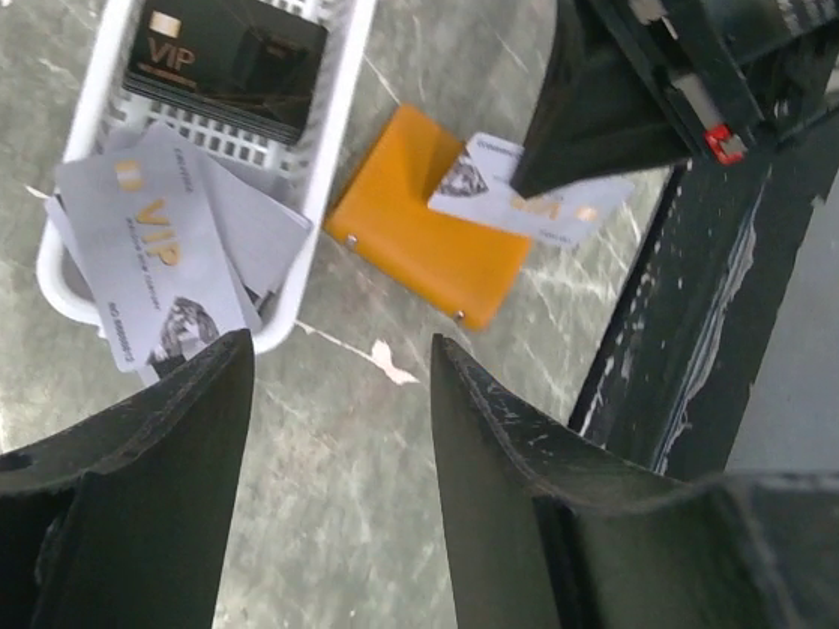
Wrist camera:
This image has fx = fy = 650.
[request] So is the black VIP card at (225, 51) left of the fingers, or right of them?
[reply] left
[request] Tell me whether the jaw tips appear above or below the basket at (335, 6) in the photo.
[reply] below
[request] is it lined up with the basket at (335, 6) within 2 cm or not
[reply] no
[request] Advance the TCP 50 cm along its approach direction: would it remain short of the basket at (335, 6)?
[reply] no
